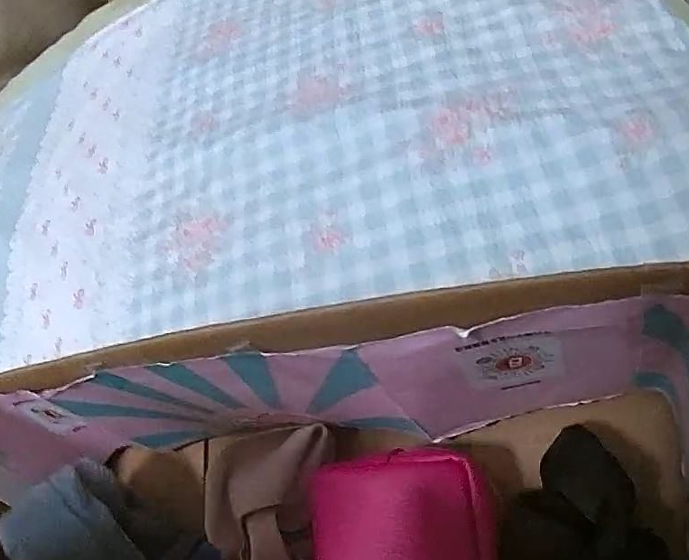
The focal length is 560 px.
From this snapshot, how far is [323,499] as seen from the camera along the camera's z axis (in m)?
0.188

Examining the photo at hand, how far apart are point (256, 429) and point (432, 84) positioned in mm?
209

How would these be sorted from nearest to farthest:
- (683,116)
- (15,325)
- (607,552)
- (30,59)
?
(607,552), (683,116), (15,325), (30,59)

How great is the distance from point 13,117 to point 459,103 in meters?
0.589

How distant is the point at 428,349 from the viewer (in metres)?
0.148

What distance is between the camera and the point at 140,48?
49.4cm

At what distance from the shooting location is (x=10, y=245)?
46.0 cm

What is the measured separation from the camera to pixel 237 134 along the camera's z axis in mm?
358

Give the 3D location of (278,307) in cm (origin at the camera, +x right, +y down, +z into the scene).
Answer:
(-3.4, 1.3, 28.2)

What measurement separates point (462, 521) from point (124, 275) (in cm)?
27.8

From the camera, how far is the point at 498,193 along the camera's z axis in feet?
0.832

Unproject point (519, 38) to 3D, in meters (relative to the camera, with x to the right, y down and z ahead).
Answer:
(0.095, -0.147, 0.296)

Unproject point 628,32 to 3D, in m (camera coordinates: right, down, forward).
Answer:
(0.152, -0.151, 0.268)

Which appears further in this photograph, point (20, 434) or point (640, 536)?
point (20, 434)

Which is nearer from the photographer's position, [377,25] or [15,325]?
[377,25]

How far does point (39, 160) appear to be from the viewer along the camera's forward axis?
499mm

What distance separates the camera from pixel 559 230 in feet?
0.763

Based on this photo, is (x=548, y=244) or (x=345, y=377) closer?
(x=345, y=377)

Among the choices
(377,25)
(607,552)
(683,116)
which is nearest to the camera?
(607,552)

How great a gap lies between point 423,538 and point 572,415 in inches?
2.87

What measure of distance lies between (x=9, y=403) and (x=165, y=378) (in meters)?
0.108

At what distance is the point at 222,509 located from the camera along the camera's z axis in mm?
212

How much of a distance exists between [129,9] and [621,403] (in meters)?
0.645
